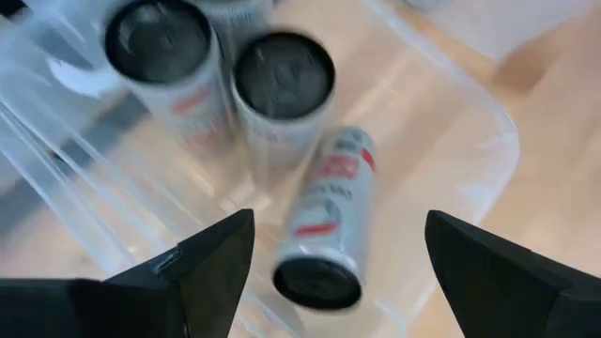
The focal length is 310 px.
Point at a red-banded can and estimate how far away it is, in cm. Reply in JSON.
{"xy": [161, 41], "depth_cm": 17.0}
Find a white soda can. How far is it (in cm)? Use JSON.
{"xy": [285, 70], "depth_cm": 17.7}
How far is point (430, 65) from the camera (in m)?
0.369
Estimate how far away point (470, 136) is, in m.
0.355
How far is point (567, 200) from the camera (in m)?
0.351
